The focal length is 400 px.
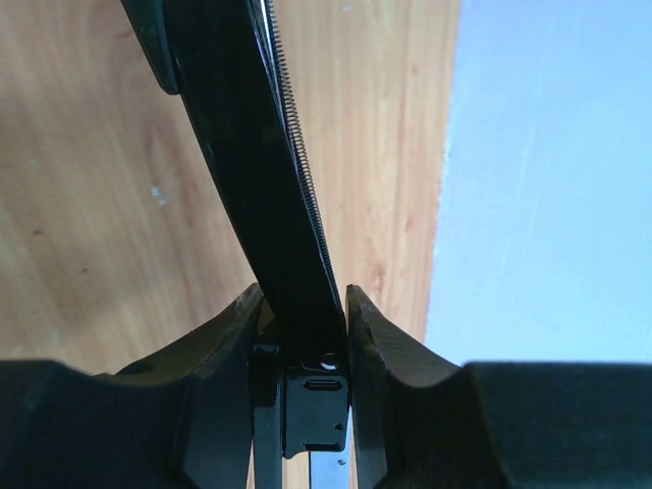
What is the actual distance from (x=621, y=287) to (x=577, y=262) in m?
0.046

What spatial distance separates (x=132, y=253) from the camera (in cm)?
16.5

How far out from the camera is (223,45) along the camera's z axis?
0.263 ft

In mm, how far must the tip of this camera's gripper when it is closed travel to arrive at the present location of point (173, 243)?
71

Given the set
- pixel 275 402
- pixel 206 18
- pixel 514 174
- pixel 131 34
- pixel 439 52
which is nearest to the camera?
pixel 206 18

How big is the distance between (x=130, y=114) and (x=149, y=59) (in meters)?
0.077

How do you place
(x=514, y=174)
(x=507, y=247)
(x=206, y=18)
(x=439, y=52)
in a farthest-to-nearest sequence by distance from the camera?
1. (x=507, y=247)
2. (x=514, y=174)
3. (x=439, y=52)
4. (x=206, y=18)

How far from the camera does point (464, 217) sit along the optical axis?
46.8 cm

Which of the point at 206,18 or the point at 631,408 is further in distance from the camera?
the point at 206,18

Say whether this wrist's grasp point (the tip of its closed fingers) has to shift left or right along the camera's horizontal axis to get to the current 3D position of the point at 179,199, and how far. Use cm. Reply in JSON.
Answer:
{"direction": "left", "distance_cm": 5.8}

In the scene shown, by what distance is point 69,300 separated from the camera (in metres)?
0.148

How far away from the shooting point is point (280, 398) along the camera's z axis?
0.370ft

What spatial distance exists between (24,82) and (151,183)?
54 mm

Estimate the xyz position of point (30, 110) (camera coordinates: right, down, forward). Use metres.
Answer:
(-0.092, -0.041, 0.123)

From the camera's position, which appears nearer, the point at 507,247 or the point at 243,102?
the point at 243,102

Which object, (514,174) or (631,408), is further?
(514,174)

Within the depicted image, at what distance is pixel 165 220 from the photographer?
0.173 metres

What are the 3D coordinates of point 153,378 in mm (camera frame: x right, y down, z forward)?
(-28, 22, 65)

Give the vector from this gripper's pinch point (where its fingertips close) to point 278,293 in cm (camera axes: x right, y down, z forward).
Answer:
(-0.5, -0.6, -4.3)

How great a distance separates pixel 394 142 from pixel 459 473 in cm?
32.1

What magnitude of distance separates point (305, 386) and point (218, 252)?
109mm

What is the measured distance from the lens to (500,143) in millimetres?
409

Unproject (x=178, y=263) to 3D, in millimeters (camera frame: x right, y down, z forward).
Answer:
(-68, 10, 186)

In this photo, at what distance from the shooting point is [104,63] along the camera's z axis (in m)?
0.137

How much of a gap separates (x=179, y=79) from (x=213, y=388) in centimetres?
6.3

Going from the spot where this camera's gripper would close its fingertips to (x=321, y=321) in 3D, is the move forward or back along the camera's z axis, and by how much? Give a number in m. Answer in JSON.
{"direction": "back", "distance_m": 0.038}

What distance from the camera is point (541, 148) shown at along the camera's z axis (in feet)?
1.269
